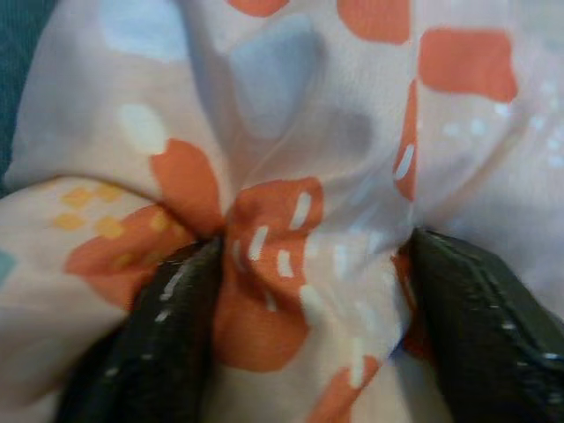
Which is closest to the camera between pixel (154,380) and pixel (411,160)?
pixel (154,380)

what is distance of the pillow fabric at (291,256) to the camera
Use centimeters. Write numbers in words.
eight centimetres

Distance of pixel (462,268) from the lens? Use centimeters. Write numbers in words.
eight centimetres

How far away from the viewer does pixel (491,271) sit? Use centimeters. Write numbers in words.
seven centimetres

